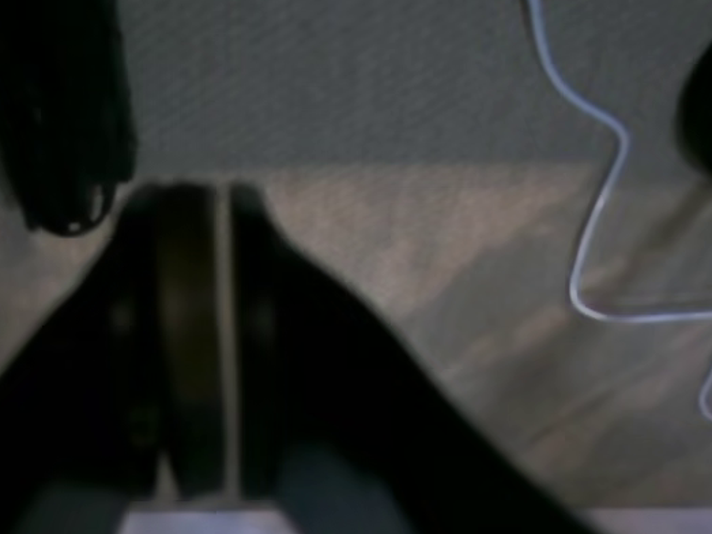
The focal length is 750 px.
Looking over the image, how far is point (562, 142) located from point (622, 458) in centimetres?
55.1

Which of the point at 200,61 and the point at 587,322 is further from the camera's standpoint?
the point at 587,322

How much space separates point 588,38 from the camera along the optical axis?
26.81 inches

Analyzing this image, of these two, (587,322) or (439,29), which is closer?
(439,29)

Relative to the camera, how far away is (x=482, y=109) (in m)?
0.707

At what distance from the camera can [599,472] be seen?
1117 mm

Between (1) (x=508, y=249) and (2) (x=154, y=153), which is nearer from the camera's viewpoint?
(2) (x=154, y=153)

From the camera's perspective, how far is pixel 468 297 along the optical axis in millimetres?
860

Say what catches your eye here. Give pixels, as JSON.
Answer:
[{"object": "thin white cable", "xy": [624, 143]}]

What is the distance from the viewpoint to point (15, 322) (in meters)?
0.779

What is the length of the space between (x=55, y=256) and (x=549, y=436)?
68.6 centimetres

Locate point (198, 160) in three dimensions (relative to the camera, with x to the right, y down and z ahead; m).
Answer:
(-0.150, -0.100, 0.690)

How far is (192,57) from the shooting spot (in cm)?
62.4

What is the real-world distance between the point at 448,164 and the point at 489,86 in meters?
0.082

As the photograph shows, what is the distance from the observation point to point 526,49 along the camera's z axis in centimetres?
67.6

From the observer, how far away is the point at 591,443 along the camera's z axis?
3.509ft

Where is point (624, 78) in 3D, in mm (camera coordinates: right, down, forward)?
(227, -164, 712)

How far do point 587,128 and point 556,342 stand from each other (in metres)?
0.290
